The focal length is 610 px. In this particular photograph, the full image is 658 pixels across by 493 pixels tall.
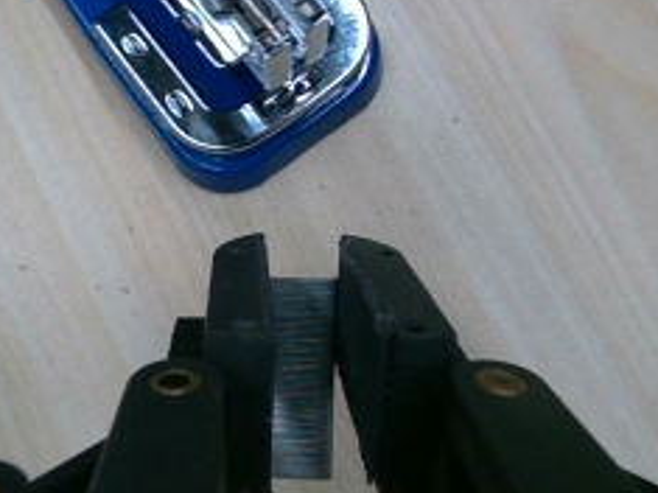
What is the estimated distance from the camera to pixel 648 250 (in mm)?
154

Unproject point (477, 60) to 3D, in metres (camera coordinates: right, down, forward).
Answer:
(0.036, -0.047, 0.158)

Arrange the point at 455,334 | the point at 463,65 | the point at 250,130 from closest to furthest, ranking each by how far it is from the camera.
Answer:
the point at 455,334 < the point at 250,130 < the point at 463,65

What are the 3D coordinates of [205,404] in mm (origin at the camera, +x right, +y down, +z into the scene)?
(-13, 17, 65)

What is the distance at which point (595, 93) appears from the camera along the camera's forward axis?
16.0 centimetres

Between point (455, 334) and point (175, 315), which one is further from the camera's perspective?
point (175, 315)

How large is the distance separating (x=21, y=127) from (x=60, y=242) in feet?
0.104

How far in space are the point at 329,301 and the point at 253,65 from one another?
0.199ft

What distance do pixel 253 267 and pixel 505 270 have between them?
79 millimetres

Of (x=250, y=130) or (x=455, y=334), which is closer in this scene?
(x=455, y=334)

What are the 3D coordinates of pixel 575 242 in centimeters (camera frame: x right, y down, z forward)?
(5.8, -0.1, 15.3)

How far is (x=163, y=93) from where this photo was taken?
5.24 inches

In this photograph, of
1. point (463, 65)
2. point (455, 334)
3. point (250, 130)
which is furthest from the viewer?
point (463, 65)

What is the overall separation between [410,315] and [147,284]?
0.080 metres

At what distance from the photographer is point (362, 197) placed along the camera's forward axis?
0.149m

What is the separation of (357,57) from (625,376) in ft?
0.313

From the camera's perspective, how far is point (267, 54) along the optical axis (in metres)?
0.131

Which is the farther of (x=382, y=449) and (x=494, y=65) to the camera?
(x=494, y=65)

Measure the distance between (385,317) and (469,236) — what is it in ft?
0.252

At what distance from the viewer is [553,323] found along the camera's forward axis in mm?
149

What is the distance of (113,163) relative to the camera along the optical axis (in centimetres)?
14.3

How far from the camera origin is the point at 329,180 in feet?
0.487

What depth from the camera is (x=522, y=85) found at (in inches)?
6.24
